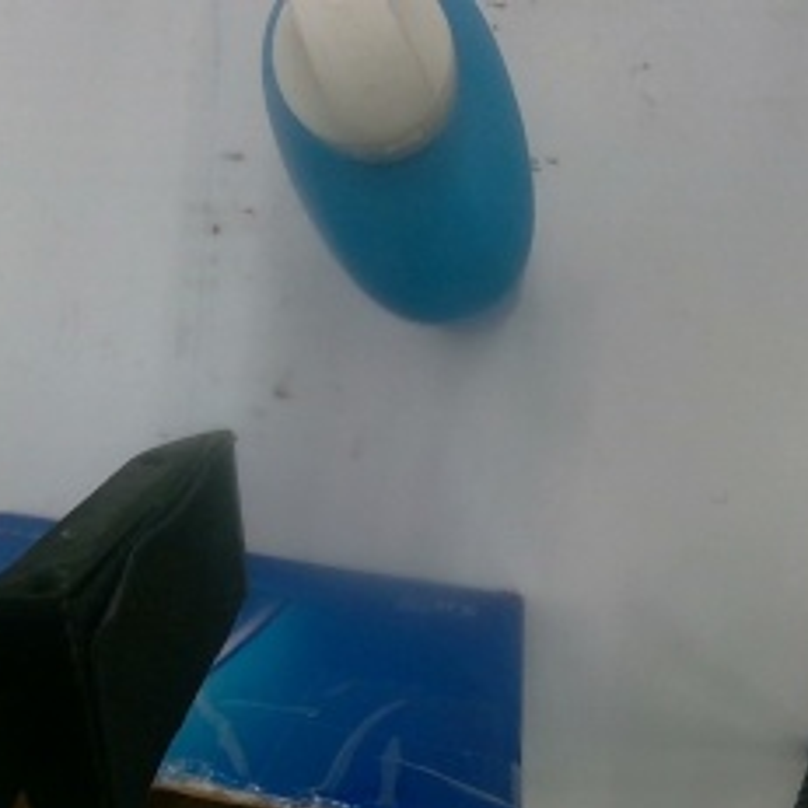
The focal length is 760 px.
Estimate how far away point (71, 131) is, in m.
0.328
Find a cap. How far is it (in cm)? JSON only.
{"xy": [362, 64], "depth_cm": 13.1}
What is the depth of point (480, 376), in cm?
32.8
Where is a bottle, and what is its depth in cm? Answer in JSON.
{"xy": [410, 166], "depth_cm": 14.7}
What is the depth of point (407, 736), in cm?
21.4
